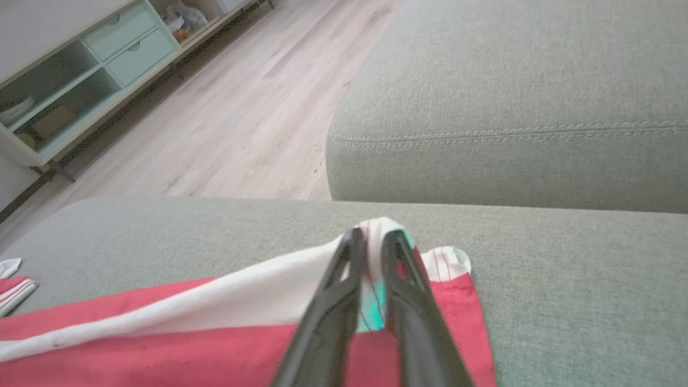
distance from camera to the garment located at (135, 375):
0.169m
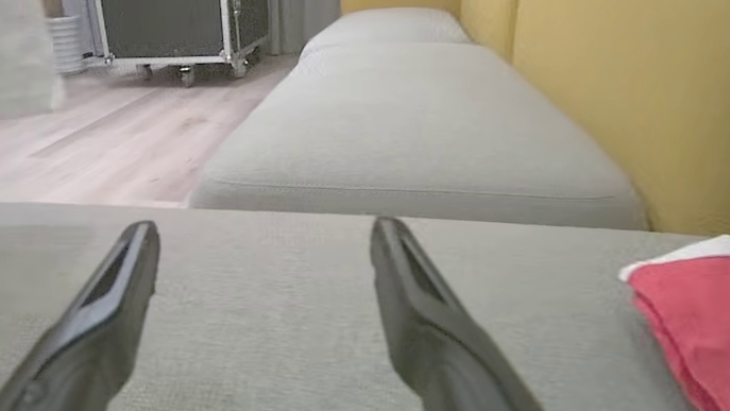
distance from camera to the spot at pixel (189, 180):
1.543m
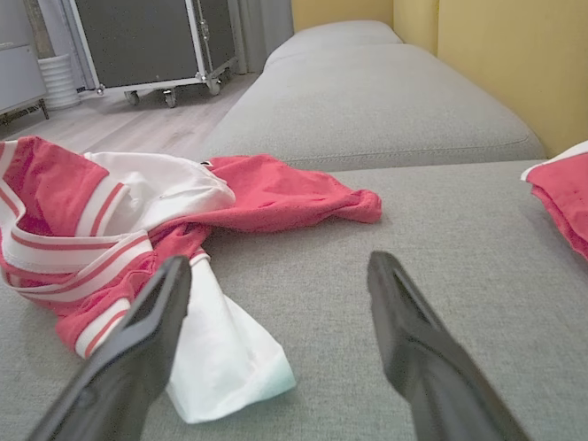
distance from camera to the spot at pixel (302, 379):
0.222m
